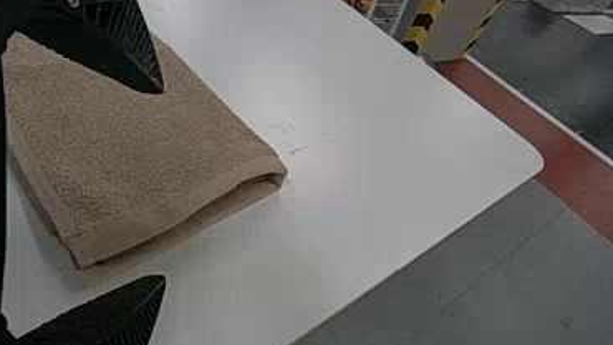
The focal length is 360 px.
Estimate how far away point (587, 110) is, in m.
2.995
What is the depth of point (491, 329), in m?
1.220
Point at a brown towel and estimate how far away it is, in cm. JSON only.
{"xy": [130, 156], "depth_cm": 25.5}
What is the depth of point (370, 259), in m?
0.271
